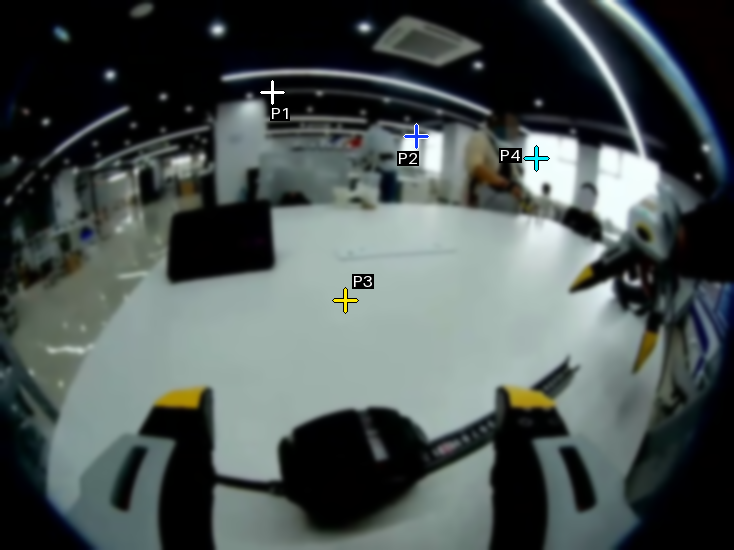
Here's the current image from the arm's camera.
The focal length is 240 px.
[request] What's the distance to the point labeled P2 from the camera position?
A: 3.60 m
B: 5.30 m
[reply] B
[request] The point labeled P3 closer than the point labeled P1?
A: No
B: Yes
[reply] B
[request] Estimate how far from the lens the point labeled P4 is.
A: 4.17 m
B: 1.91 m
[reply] A
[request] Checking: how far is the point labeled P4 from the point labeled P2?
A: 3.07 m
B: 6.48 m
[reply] A
